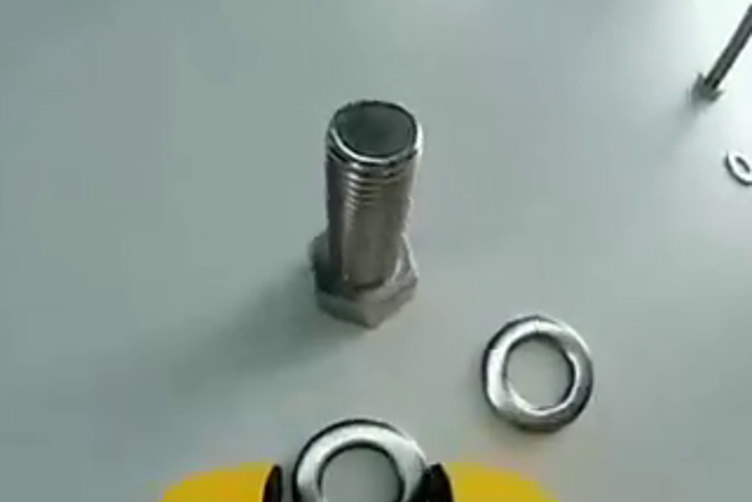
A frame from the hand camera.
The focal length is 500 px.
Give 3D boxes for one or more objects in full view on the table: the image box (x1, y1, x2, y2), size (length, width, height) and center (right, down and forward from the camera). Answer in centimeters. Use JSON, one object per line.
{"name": "large metal bolt", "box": [312, 101, 422, 326], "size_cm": [2.6, 2.1, 6.7], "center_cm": [-0.1, -0.2, 11.8]}

